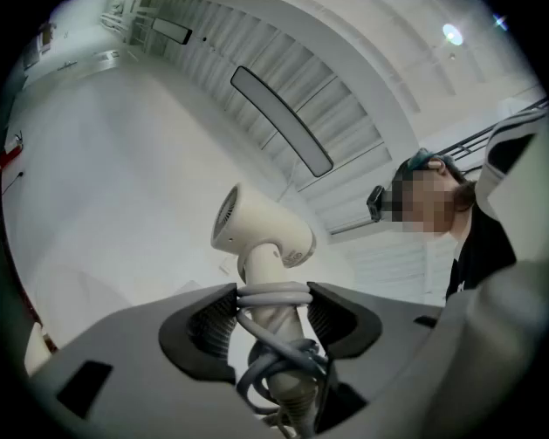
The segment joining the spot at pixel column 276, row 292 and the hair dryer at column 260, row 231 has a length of 0.048 m.
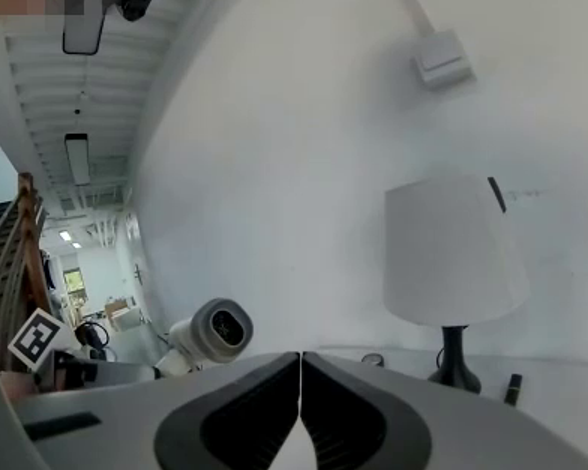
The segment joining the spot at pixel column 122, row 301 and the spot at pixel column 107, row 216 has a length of 1.954 m.
